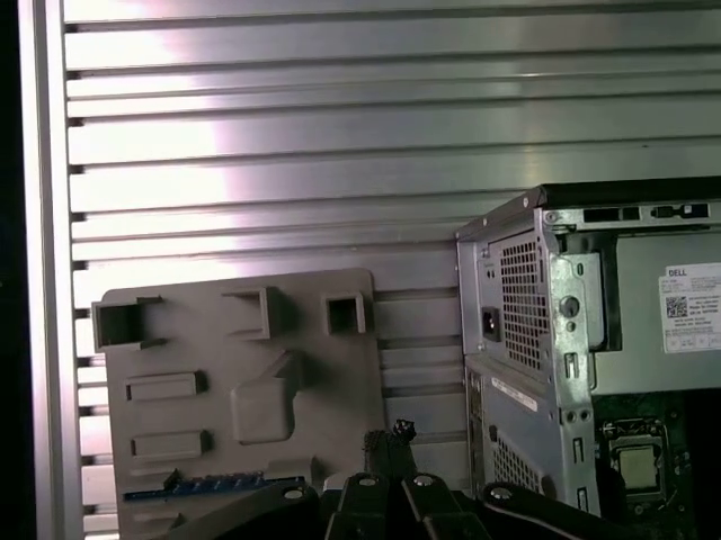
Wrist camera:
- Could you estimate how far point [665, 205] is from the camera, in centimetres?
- 20.7 cm
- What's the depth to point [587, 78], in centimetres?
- 38.0 cm
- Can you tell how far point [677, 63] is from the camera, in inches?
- 15.1 in
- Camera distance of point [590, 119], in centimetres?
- 37.9 cm
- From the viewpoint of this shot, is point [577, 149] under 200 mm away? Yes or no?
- no
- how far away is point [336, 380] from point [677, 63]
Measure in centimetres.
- 40.0 cm
